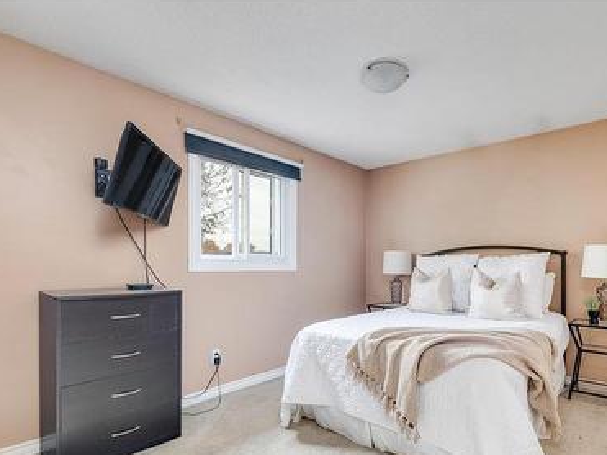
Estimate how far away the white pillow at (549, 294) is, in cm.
323.4
